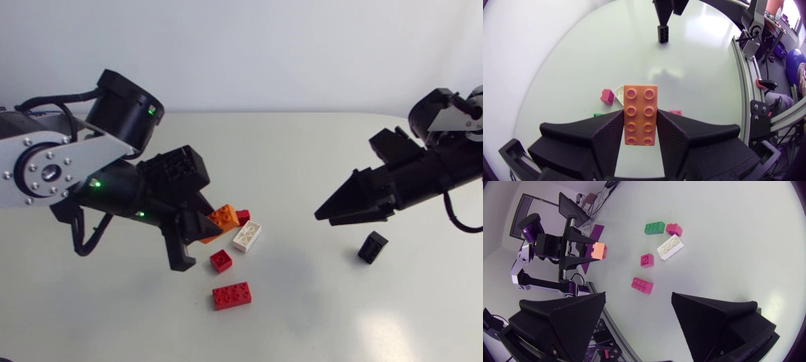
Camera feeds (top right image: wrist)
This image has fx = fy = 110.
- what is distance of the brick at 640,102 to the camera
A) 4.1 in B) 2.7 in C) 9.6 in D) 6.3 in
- A
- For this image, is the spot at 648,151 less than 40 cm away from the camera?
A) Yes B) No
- A
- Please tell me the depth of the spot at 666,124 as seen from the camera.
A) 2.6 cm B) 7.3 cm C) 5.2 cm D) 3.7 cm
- B
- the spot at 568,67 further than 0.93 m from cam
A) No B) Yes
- A
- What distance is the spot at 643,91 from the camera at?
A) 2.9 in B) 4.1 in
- B
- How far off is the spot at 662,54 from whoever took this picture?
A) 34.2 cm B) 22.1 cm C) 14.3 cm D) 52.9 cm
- A
